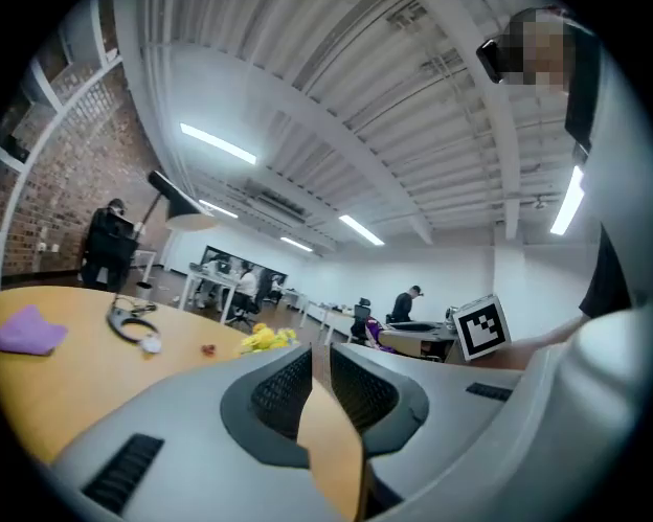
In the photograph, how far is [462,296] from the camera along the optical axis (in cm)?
247.0

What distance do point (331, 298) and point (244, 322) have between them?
122.09 inches

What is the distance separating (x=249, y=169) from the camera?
267.2 centimetres

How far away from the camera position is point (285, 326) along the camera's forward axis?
3632 mm

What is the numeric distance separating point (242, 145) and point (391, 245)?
13.587 feet

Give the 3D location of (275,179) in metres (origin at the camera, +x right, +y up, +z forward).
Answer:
(-1.022, 1.656, 2.939)

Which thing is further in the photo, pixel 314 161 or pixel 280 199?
pixel 280 199

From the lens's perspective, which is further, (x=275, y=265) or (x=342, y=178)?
(x=275, y=265)

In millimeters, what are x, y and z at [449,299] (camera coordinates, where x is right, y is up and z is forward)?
(2419, -758, 2639)

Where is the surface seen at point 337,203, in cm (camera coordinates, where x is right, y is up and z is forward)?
(24.8, 129.9, 346.7)

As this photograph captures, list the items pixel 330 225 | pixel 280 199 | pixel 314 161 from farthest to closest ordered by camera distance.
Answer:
1. pixel 330 225
2. pixel 280 199
3. pixel 314 161

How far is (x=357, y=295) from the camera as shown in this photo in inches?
179.19

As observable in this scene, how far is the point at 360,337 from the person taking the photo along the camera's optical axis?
3227 mm

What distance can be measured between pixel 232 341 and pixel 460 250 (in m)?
3.88

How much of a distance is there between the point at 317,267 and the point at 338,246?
4.203 ft

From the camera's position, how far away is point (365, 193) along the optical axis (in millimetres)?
2837

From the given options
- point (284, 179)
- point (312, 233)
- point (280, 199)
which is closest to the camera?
point (284, 179)

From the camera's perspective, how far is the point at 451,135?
1.25 metres

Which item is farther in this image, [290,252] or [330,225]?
[290,252]

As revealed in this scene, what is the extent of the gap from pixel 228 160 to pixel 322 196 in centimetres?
209.5

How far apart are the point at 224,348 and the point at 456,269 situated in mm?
3749

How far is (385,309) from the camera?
369.7cm

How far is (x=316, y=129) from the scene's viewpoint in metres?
1.52
